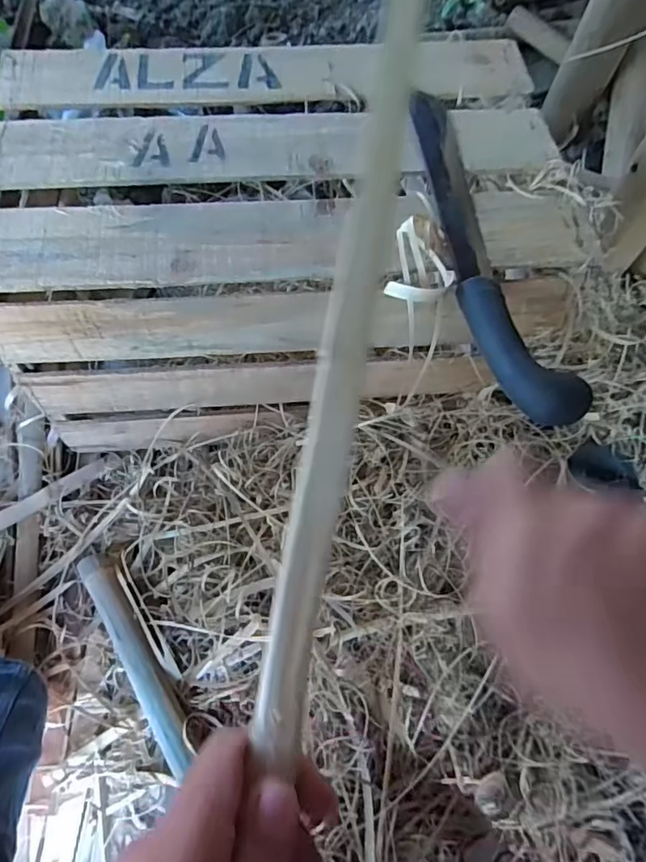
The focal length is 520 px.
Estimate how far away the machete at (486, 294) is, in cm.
47.8
